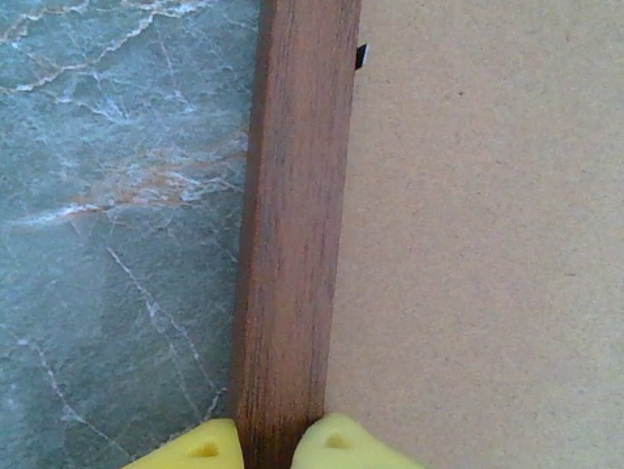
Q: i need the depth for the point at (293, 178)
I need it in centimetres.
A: 8.6 centimetres.
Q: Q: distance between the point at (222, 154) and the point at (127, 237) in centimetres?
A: 2.4 centimetres.
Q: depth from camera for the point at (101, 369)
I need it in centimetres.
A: 9.2 centimetres.
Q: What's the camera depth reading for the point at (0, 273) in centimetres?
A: 8.7 centimetres.
